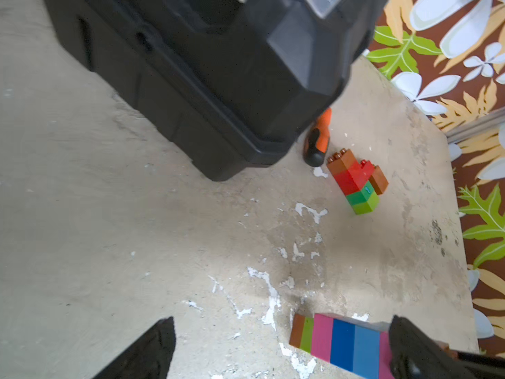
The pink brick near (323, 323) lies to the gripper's right.
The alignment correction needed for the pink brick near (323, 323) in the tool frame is 1.3 inches right and 3.7 inches down.
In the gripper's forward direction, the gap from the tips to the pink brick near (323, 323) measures 3.0 inches.
